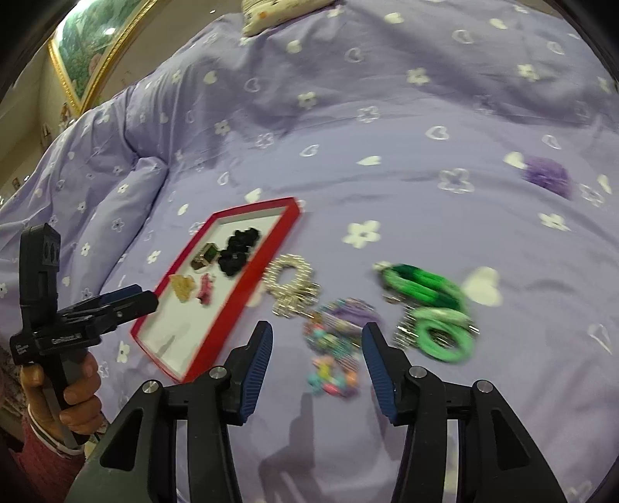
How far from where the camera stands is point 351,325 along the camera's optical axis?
0.179m

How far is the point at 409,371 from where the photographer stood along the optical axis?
75mm

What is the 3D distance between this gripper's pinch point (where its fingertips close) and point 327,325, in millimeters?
68

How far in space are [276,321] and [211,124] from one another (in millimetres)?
562

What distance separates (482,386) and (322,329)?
14.7 cm

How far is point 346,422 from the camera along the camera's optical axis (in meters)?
0.140

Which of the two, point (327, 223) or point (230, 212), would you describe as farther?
point (230, 212)

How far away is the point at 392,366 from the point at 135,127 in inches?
40.31

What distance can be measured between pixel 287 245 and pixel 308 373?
6.91 inches

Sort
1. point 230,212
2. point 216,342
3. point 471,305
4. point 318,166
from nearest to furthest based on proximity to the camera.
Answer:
point 471,305 → point 216,342 → point 318,166 → point 230,212

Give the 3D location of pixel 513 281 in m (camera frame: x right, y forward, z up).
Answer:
(0.177, 0.157, -0.015)

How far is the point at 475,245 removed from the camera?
0.197 m

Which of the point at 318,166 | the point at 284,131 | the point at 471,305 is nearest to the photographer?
the point at 471,305

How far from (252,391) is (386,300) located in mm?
156

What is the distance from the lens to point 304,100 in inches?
16.91

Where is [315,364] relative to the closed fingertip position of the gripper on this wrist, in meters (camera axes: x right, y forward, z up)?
(-0.001, 0.054, -0.044)

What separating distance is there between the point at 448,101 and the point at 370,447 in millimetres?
523

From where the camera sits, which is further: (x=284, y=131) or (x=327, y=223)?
(x=284, y=131)

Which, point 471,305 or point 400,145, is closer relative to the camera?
point 471,305

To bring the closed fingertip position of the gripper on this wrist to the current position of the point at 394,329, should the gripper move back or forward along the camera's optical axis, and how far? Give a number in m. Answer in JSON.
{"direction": "forward", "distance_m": 0.057}

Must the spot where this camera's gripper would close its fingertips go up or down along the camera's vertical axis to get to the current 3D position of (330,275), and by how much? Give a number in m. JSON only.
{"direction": "up", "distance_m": 0.026}

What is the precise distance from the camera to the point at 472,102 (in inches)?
11.52

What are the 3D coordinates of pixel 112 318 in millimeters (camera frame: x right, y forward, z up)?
(-147, 124, -39)

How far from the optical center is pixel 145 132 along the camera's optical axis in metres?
0.592

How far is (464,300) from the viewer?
0.562ft

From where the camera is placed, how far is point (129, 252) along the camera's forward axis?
56.4cm

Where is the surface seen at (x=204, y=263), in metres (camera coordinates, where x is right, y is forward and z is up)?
(-0.177, 0.353, 0.004)
